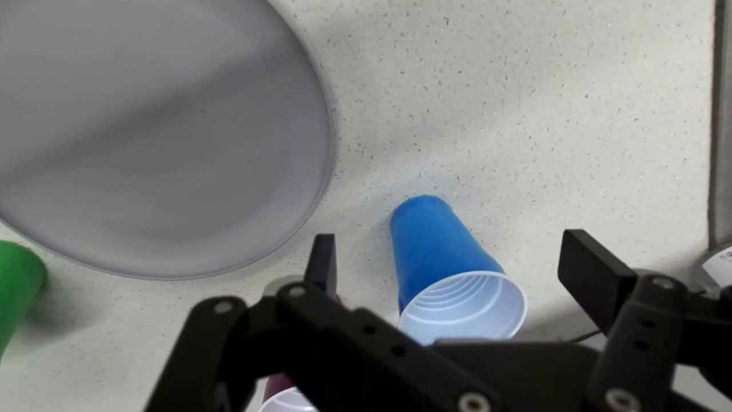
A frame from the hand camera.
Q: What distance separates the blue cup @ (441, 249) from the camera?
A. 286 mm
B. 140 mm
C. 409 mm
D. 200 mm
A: A
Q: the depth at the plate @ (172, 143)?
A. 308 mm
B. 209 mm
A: A
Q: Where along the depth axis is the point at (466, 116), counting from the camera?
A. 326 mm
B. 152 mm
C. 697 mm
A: A
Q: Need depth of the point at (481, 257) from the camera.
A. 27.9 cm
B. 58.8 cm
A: A
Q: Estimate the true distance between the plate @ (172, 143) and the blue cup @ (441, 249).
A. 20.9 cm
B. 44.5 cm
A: A
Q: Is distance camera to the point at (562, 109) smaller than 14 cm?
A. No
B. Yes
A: A
